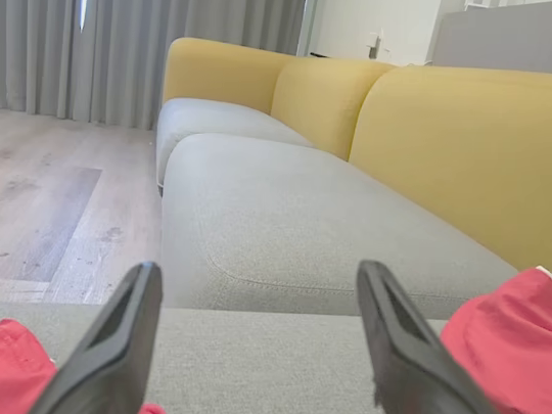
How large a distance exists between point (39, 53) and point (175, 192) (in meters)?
2.730

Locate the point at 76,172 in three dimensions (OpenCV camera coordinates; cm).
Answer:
(-86.8, -14.9, 214.6)

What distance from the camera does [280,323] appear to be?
0.434 metres

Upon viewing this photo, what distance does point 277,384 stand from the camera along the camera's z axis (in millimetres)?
337

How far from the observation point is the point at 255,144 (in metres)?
1.436

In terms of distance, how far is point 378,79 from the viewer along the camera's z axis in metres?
1.675

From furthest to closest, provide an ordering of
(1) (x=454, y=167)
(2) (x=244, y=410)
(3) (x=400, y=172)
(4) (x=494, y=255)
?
(3) (x=400, y=172)
(1) (x=454, y=167)
(4) (x=494, y=255)
(2) (x=244, y=410)

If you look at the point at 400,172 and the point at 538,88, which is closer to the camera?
the point at 538,88

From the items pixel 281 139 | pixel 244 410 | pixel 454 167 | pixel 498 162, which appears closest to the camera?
pixel 244 410

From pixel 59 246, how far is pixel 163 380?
119.1 centimetres

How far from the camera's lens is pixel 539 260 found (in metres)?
0.854

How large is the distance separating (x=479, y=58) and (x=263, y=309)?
1342 millimetres

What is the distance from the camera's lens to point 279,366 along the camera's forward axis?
362mm

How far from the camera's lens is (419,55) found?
1963 mm

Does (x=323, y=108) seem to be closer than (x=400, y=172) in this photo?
No

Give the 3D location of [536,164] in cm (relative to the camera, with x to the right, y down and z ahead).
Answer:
(46.1, -7.5, 90.6)

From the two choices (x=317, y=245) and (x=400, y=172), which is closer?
(x=317, y=245)

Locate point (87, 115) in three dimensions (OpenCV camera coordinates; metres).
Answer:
(-1.296, -0.630, 3.421)

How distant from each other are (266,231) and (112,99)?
3.016 meters

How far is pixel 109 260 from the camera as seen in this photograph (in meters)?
1.364

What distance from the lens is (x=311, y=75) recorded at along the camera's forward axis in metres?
2.203

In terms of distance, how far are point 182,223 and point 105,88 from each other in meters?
2.845

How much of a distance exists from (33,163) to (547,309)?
2.204 m
